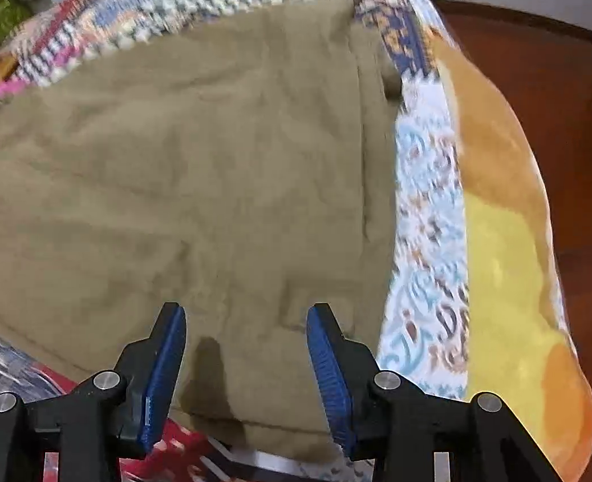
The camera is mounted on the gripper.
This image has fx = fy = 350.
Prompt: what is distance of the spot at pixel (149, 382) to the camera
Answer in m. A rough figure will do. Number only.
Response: 0.08

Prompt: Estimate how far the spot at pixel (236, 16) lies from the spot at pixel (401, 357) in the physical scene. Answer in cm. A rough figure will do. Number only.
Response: 31

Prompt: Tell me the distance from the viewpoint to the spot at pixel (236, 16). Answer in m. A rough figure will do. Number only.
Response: 0.28

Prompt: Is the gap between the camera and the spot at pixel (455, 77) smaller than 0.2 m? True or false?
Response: False.

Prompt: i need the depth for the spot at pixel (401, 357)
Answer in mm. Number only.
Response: 152

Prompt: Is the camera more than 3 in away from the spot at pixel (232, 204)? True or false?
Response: True.

